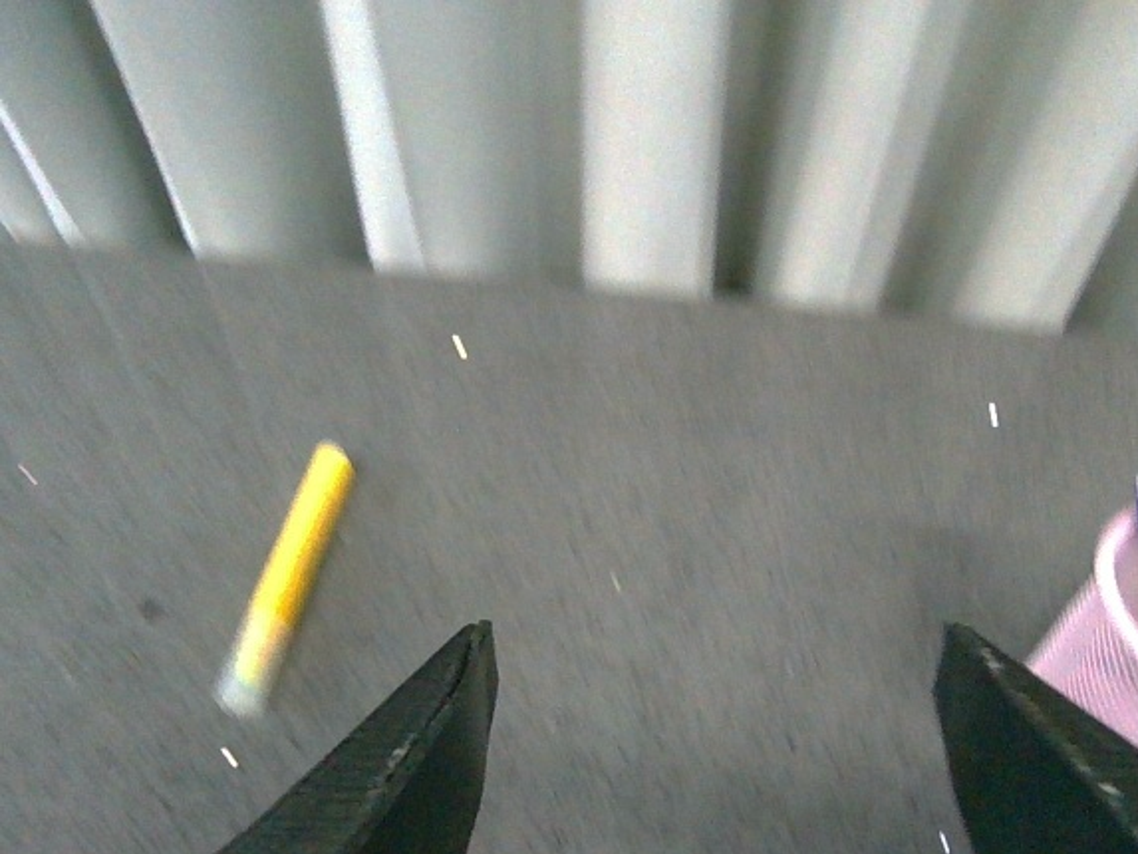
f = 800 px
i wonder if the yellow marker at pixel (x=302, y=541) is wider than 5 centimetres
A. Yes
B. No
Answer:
B.
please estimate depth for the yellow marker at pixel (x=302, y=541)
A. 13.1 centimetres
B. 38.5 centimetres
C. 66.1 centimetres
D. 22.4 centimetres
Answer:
B.
